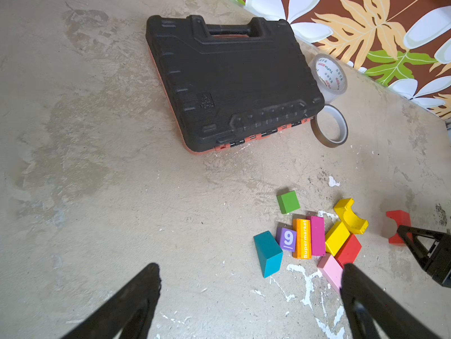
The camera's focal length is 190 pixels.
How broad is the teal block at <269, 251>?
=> Just about 4 cm.
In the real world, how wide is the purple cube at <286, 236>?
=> 3 cm, roughly.
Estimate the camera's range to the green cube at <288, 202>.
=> I'd estimate 32 cm.
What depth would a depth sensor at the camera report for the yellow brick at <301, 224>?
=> Maybe 32 cm.
